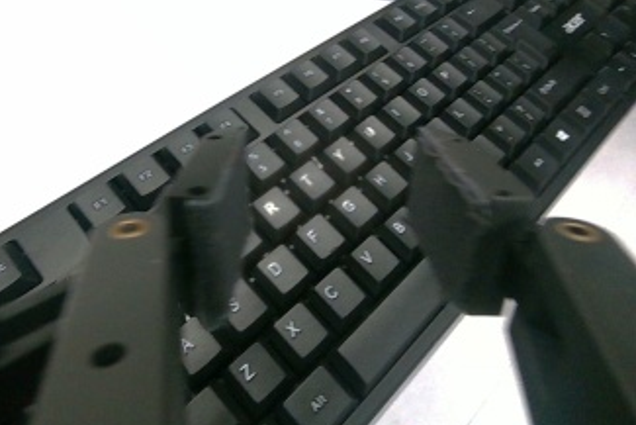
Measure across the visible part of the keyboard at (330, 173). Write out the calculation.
Real size ~ 13.3 cm
Opposite edges: (272, 73), (432, 345)
Apparent size = sqrt((432 - 272)**2 + (345 - 73)**2) = 316 px
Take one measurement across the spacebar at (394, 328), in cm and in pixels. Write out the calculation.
Real size ~ 1.6 cm
Opposite edges: (376, 311), (410, 343)
Apparent size = sqrt((410 - 376)**2 + (343 - 311)**2) = 47 px
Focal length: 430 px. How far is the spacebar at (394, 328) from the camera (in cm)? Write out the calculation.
Depth = focal length * real size / apparent size = 430 * 1.6 / 47 = 14.6 cm
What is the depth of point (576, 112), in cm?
20.8
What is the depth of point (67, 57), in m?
0.211
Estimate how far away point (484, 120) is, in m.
0.200
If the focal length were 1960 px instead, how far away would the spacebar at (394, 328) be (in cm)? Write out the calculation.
Depth = focal length * real size / apparent size = 1960 * 1.6 / 47 = 66.7 cm
